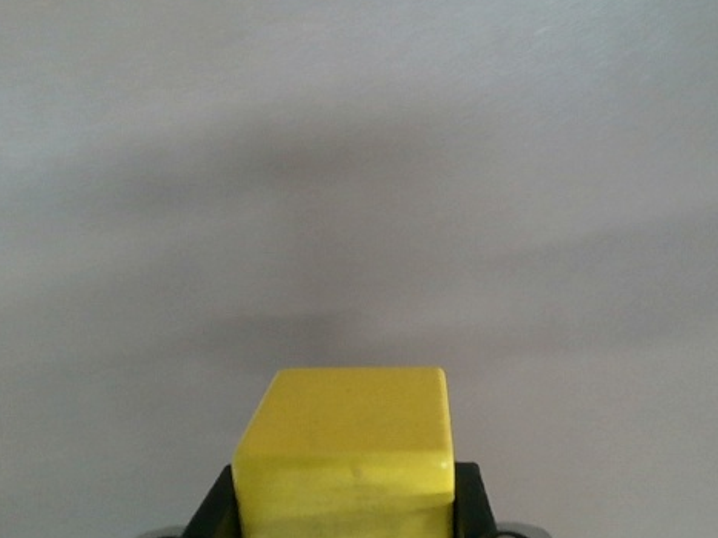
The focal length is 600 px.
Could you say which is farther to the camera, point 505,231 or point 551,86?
point 505,231

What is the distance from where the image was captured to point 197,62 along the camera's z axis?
246 millimetres

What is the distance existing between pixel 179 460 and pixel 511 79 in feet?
0.80

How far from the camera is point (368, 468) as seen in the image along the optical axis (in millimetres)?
124

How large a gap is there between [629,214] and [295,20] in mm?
160

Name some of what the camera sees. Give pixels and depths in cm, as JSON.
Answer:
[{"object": "yellow block", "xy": [345, 497], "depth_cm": 12.6}]

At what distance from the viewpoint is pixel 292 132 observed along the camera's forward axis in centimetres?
25.2

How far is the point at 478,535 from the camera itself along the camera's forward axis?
0.393 ft

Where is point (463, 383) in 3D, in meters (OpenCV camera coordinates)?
(0.050, 0.054, 0.280)

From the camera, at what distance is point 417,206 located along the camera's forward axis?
256mm

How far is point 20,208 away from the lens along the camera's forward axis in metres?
0.27

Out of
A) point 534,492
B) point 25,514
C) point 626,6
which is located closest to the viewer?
point 626,6

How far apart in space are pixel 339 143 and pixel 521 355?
12.7cm

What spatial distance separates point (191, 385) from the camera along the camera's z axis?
294 mm

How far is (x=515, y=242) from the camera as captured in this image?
0.26 metres

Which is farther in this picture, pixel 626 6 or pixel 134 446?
pixel 134 446

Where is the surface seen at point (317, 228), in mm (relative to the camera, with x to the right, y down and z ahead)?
(-18, -18, 264)

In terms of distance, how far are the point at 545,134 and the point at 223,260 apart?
0.15m
